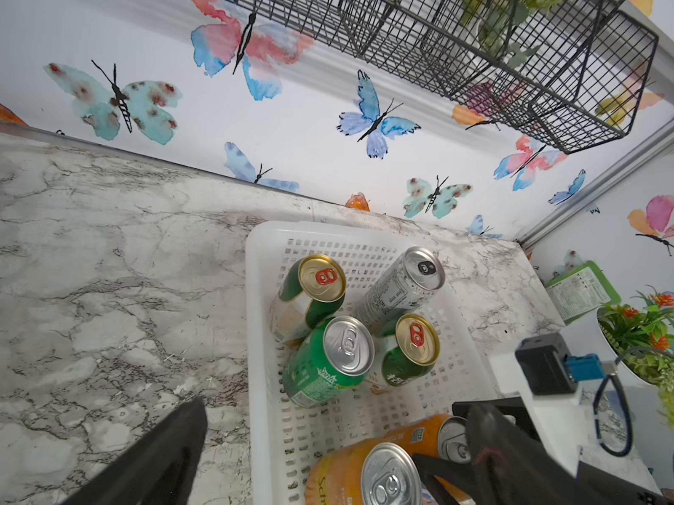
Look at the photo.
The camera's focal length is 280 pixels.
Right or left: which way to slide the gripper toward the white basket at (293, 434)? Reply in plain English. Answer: Left, that's it.
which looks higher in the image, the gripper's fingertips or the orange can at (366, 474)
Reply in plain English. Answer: The gripper's fingertips are higher in the image.
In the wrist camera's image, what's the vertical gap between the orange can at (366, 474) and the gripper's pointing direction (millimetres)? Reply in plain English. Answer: About 145 mm down.
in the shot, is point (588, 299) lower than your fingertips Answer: No.
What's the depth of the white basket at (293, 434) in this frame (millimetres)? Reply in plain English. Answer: I'd say 310 mm.
